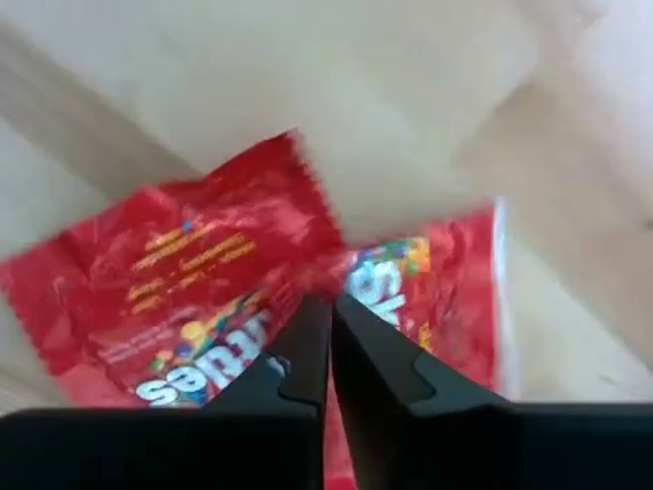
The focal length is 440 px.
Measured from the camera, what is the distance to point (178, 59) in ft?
0.33

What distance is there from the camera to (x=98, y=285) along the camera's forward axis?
0.351 ft

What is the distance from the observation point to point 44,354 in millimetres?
110

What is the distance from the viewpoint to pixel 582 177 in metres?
0.13

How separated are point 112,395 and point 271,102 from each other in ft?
0.29

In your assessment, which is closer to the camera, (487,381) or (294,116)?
(294,116)

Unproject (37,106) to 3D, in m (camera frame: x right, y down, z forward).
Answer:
(-0.067, -0.032, 0.098)

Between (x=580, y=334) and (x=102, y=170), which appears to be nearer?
(x=102, y=170)

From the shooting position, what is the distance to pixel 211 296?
0.11 metres

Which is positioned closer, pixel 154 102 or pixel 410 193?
pixel 154 102

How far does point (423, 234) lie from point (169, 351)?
7.5cm

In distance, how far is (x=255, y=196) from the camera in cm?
11.0

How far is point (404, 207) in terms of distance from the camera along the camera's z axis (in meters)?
0.12

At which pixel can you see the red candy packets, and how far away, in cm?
(191, 291), 11.1 cm

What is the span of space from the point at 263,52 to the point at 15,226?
2.94 inches

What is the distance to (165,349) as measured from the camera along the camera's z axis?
0.372 feet

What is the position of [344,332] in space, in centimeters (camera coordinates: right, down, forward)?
(0.3, 1.7, 8.7)

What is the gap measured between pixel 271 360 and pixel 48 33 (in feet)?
0.29
